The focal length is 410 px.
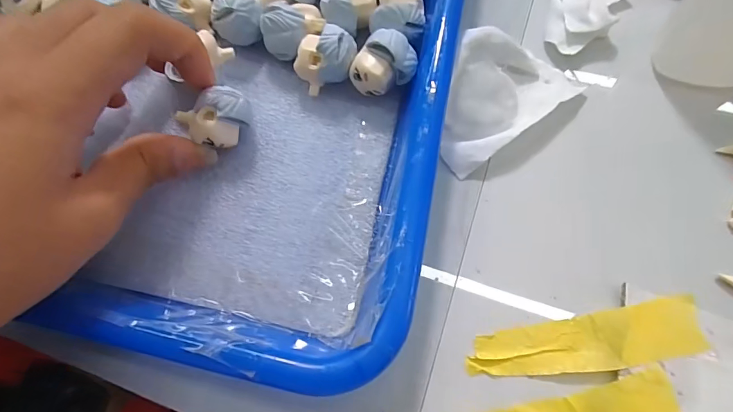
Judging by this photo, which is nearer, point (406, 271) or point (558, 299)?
point (406, 271)

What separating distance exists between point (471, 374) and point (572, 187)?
0.091 m

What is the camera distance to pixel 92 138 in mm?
176

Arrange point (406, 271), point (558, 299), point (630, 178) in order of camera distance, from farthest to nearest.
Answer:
point (630, 178), point (558, 299), point (406, 271)

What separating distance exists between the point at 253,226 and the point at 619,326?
14.3cm

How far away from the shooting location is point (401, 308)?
0.445ft

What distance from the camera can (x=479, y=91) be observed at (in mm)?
182

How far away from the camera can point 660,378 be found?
0.145 m

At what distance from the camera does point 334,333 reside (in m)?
0.150

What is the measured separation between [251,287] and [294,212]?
0.112 feet

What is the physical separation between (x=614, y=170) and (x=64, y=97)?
8.14 inches

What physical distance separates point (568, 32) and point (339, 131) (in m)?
0.117

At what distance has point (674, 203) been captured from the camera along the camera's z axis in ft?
0.573

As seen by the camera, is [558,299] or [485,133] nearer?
[558,299]

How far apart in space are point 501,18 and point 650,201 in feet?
0.363

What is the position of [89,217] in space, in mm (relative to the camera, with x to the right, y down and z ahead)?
(-87, 3, 128)

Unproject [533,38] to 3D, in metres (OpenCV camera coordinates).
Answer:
(0.081, -0.082, 0.204)

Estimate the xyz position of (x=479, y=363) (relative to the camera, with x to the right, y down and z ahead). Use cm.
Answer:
(4.1, 5.8, 15.3)

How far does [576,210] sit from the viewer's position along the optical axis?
0.583 feet

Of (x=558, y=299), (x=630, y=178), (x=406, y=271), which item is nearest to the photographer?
(x=406, y=271)

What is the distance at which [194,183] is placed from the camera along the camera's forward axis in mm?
172

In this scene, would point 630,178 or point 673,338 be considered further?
point 630,178

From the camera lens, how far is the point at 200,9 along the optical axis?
0.629 feet
